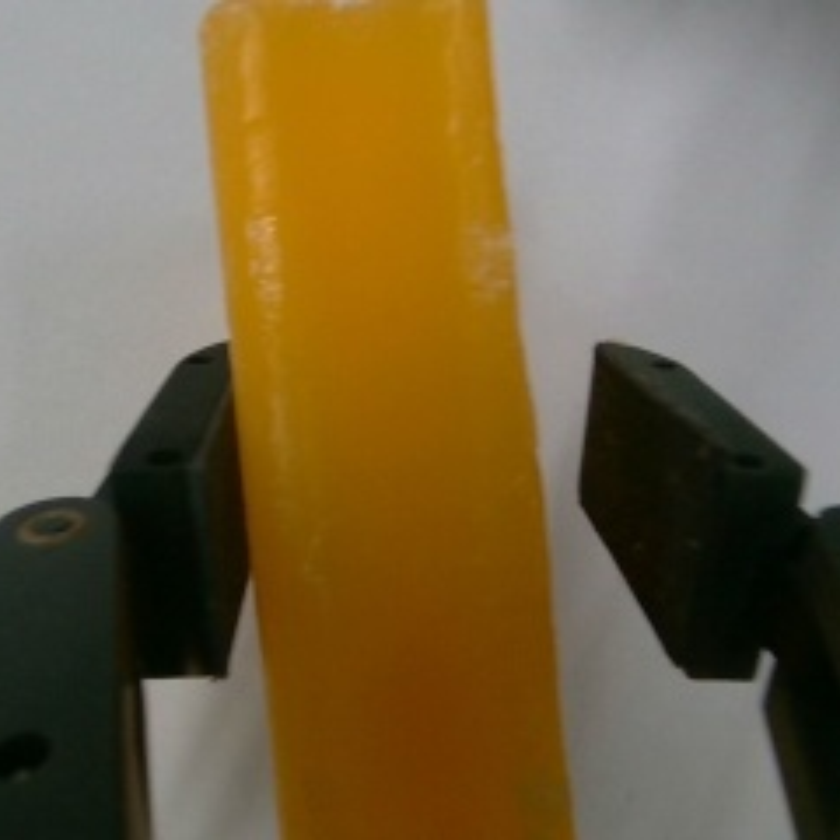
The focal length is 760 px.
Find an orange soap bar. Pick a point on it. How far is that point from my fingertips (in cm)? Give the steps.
Where the fingertips would meet: pixel (408, 387), depth ~ 10.8 cm
Orange soap bar: pixel (376, 351), depth ~ 7.3 cm
Ahead = object depth - fingertip depth = 7.3 - 10.8 = -3.5 cm
Right of the fingertips ~ -0.5 cm
Down from the fingertips ~ -0.2 cm
Distance = sqrt(ahead**2 + right**2 + down**2) = sqrt((-3.5)**2 + (-0.5)**2 + (-0.2)**2) = 3.5 cm
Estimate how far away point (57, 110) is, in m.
0.136
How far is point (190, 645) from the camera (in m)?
0.080
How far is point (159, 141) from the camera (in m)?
0.137
